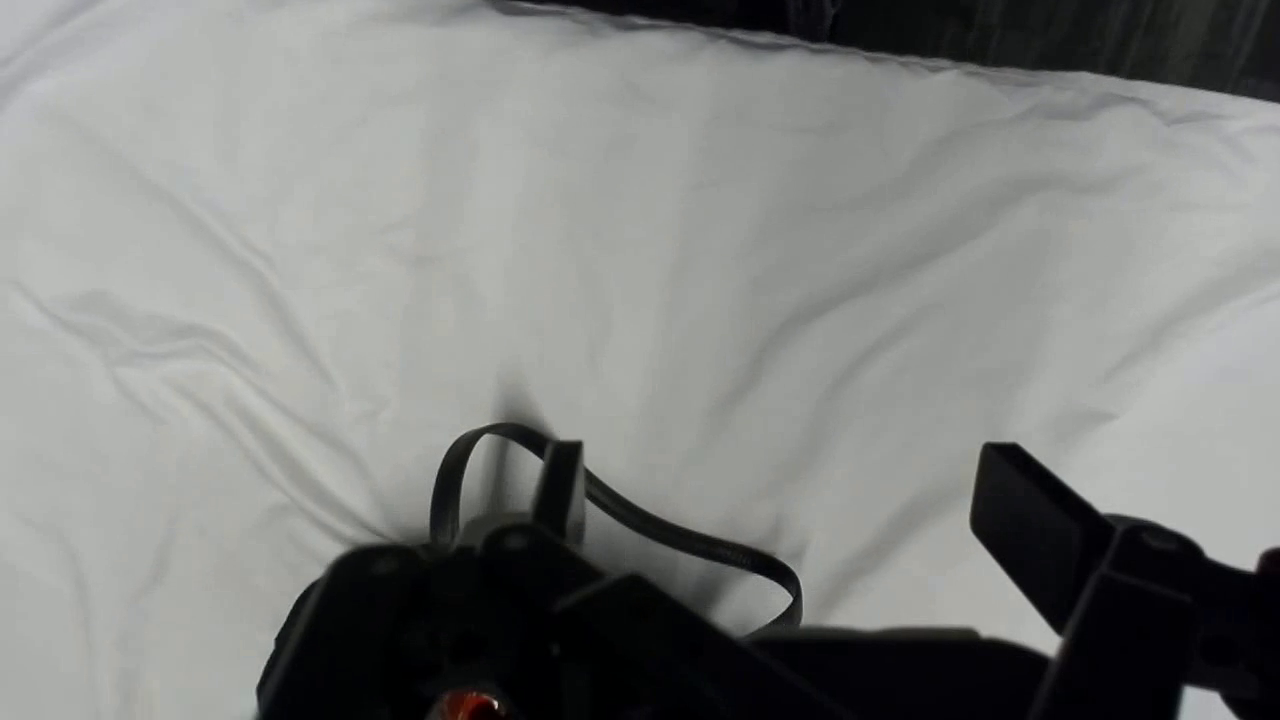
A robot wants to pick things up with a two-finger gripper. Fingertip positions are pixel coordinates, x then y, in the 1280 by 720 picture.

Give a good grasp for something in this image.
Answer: [[447, 424], [495, 469]]

